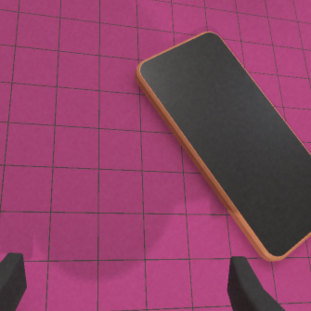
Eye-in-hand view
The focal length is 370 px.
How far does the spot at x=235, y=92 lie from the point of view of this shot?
About 23.9 cm.
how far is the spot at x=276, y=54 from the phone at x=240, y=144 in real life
About 8.7 cm.
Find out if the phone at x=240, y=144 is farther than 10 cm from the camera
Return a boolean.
True
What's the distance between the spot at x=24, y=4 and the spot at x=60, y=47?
About 3.7 cm.
